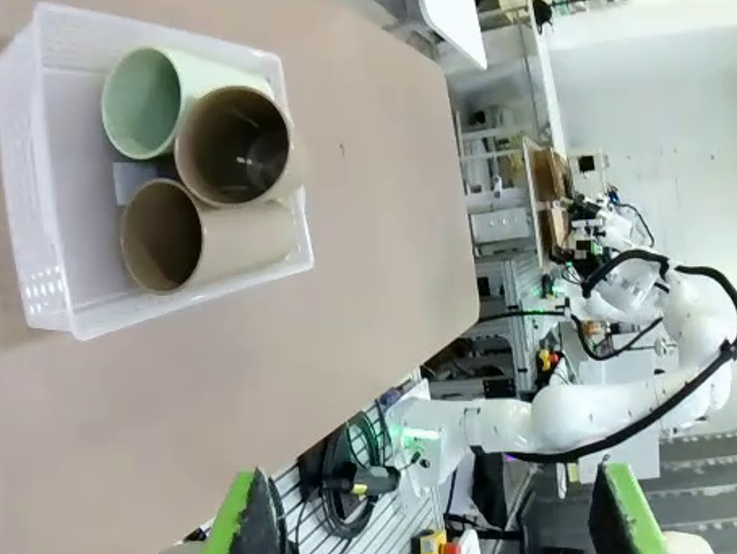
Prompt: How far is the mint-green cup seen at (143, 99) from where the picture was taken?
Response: 45.1 centimetres from the camera.

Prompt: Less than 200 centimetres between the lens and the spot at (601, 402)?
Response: yes

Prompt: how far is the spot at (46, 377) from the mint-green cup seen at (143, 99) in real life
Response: Estimated: 23.3 centimetres.

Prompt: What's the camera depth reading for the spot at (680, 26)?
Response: 351.3 centimetres.

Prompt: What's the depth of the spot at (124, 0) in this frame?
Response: Looks like 45.7 centimetres.

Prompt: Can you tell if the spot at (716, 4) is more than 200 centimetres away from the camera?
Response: yes

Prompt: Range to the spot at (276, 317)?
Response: Approximately 63.1 centimetres.

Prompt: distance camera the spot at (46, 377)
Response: 37.2 centimetres from the camera.

